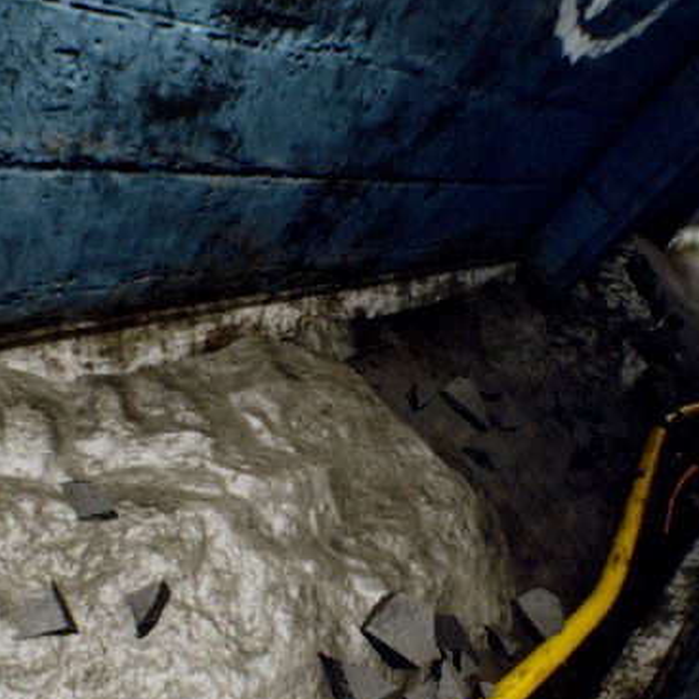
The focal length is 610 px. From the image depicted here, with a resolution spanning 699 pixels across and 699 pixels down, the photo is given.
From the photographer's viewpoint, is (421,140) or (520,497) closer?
(421,140)

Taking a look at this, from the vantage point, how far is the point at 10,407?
140cm

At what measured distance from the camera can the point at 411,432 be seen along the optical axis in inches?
79.6

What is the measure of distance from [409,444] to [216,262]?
82 centimetres

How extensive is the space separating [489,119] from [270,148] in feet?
2.82

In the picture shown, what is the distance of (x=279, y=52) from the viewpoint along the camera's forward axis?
1.35m

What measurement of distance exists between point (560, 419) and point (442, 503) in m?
1.08

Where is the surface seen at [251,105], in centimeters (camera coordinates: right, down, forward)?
(-21, -51, 141)

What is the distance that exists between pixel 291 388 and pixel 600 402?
1.75 metres

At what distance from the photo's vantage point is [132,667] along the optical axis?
45.7 inches

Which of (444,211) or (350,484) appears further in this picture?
(444,211)

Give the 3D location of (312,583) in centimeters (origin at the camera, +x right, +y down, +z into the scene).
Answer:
(-9, 58, 145)

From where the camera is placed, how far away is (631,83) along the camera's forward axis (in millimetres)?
2509

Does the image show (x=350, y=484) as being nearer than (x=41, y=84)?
No

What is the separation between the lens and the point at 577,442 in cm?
267

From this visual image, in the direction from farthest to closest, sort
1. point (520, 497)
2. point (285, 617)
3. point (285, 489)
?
point (520, 497)
point (285, 489)
point (285, 617)

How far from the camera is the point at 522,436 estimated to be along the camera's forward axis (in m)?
2.53

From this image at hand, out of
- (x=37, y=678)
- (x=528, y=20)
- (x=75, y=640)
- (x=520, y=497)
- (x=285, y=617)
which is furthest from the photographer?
(x=520, y=497)

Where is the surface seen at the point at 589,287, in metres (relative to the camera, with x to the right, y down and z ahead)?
(1.46, -0.35, 3.79)

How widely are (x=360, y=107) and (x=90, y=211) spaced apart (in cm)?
71

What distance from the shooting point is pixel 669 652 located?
1860mm

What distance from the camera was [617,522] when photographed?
246cm

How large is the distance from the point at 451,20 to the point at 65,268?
1.08 m
